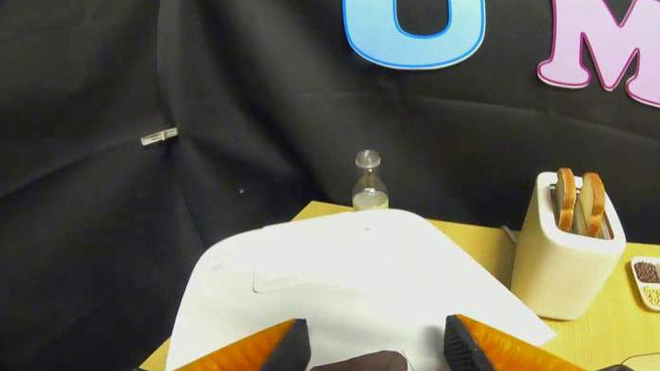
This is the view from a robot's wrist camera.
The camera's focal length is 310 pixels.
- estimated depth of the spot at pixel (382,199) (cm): 48.8
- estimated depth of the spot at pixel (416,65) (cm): 51.9
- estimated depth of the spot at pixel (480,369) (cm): 8.4
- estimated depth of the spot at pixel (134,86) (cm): 64.6
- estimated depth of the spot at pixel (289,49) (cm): 59.9
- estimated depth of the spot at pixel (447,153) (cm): 57.2
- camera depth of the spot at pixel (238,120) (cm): 72.7
